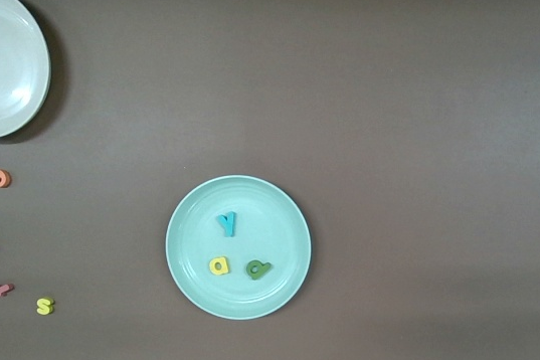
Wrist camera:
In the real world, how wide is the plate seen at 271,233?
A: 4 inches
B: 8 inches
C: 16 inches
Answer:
B
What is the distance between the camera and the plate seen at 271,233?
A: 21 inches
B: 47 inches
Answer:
A
